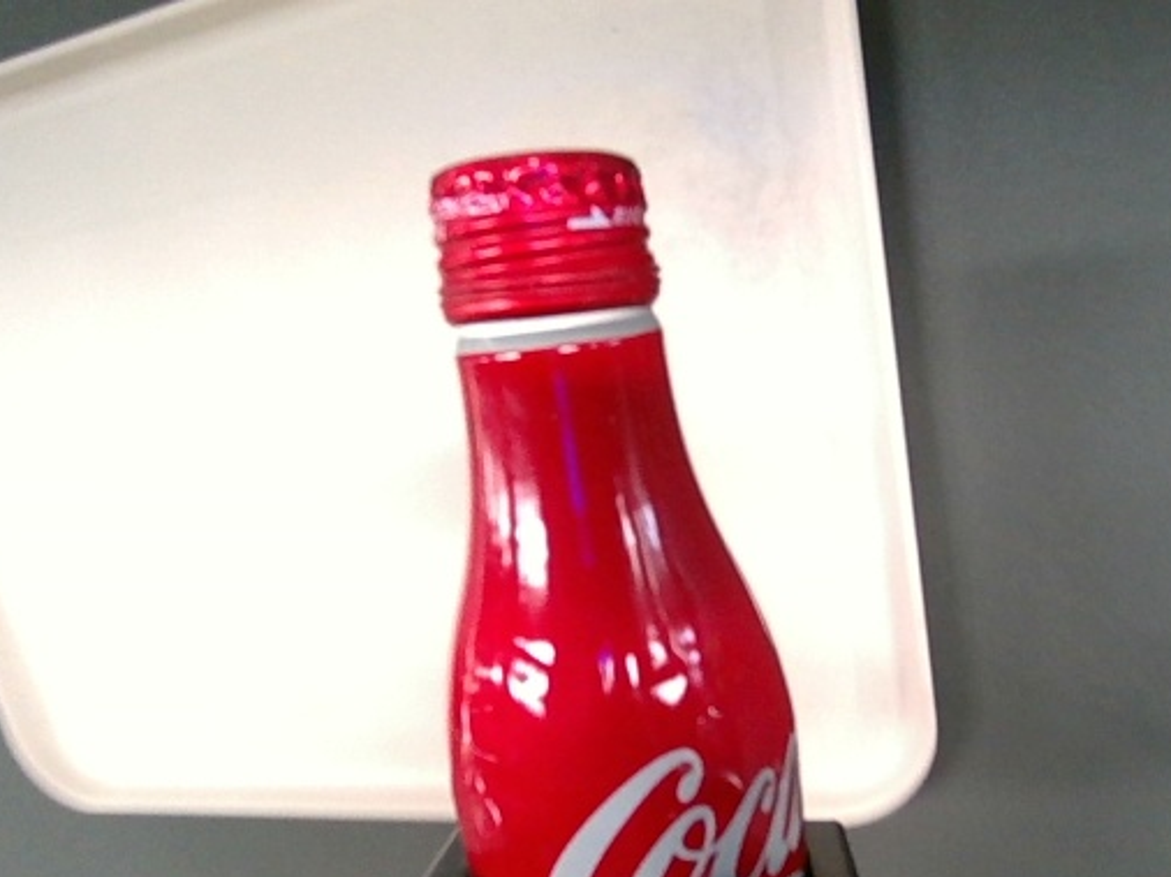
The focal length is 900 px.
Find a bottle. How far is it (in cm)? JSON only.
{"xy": [623, 727], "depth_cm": 10.8}
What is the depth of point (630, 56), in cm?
23.2
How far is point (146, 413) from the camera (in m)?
0.30
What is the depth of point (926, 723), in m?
0.26
